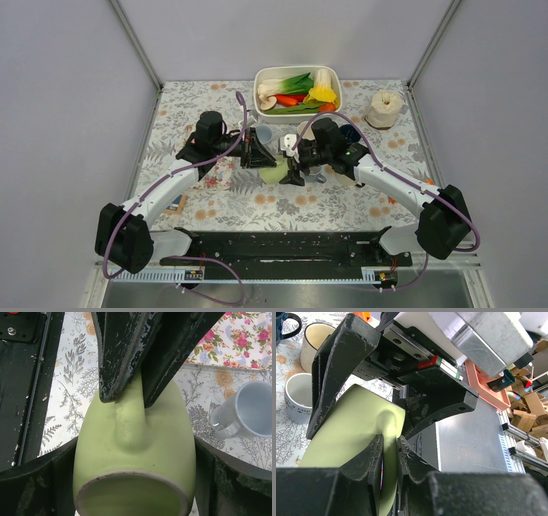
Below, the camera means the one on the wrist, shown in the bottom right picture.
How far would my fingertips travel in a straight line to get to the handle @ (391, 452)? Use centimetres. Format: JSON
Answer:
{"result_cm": 1.9}
